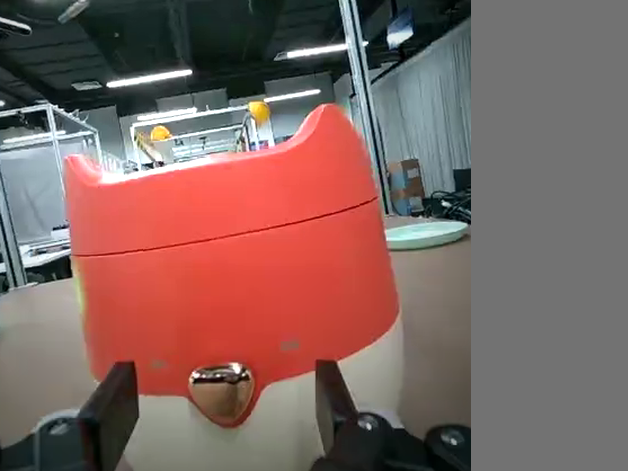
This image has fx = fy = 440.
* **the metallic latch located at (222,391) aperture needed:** 25 millimetres
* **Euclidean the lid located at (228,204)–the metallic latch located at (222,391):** 73 millimetres
